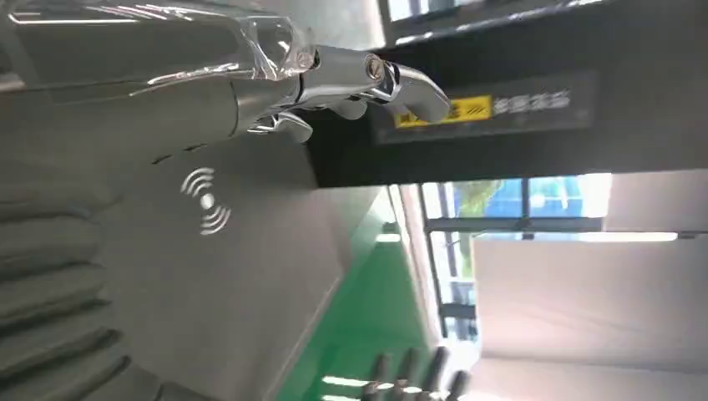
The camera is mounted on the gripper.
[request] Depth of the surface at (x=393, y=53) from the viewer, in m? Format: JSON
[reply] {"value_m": 0.351}
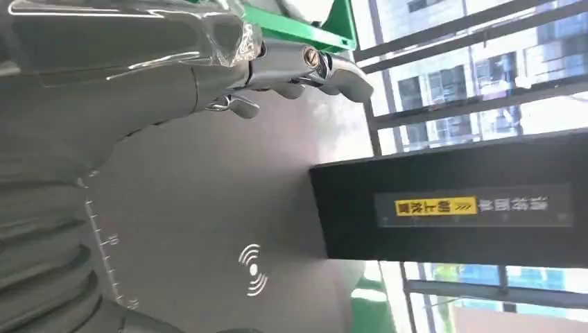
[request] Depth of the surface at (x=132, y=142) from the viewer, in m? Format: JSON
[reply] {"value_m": 0.224}
